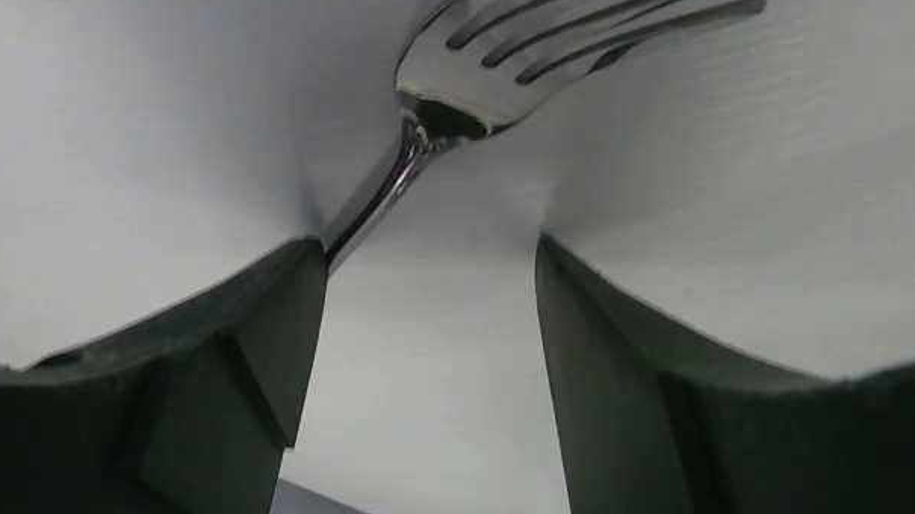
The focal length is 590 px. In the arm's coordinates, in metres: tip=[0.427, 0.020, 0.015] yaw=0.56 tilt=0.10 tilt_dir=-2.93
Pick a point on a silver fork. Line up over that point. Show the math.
Silver fork: at (542, 18)
Where the gripper would land: (428, 244)
Gap right in the picture ≈ 0.020 m
Gap up in the picture ≈ 0.068 m
Picture right, in the arm's axes = (cos(yaw), sin(yaw)) = (cos(0.56), sin(0.56)) = (0.847, 0.531)
Picture up, in the arm's axes = (-sin(yaw), cos(yaw)) = (-0.531, 0.847)
Move = gap right × picture right + gap up × picture up = 0.020 × (0.847, 0.531) + 0.068 × (-0.531, 0.847) = (-0.019, 0.068) m
New position = tip + move = (0.427, 0.020) + (-0.019, 0.068) = (0.408, 0.088) m
Distance to move = √((-0.019)² + 0.068²) = 0.071 m
Lined up before moving (within 0.02 m)? 0.071 ≥ 0.02, so no
